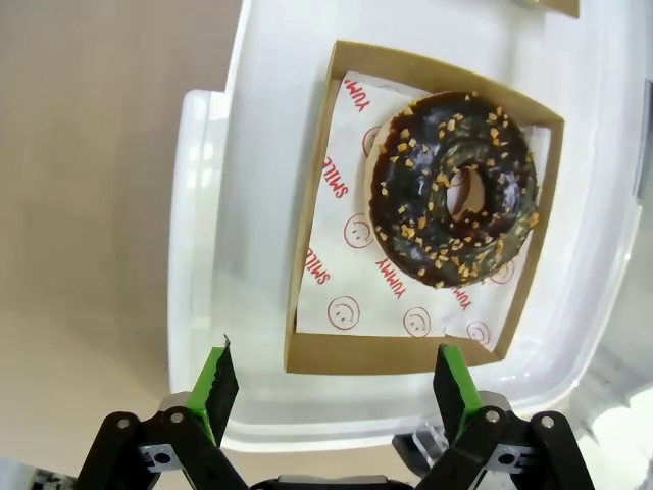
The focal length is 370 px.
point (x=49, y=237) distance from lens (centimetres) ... 15
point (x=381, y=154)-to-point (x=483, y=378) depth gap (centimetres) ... 9
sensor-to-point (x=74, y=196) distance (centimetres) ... 15
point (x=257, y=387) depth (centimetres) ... 20
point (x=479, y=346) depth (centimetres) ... 20
